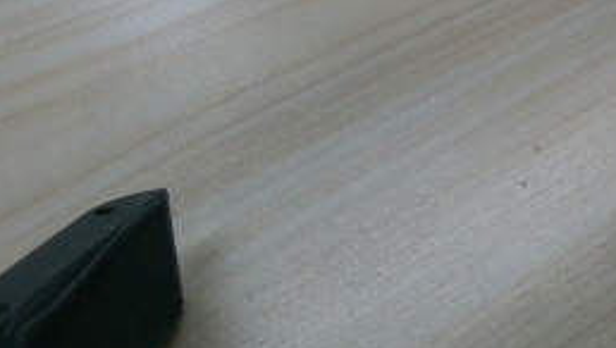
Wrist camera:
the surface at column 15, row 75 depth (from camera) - 129 mm.
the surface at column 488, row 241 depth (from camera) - 97 mm.
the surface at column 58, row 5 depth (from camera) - 138 mm.
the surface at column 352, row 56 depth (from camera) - 121 mm.
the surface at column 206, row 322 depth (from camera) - 97 mm.
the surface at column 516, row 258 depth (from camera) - 94 mm.
